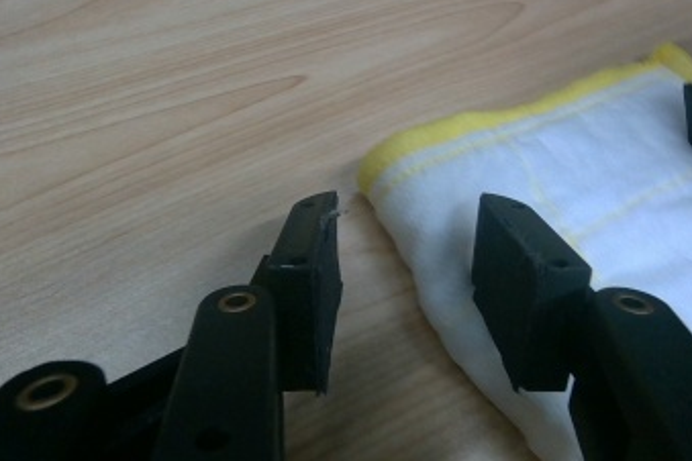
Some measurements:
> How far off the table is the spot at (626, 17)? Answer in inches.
Roughly 0.0 inches.
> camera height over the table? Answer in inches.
Roughly 4.2 inches.
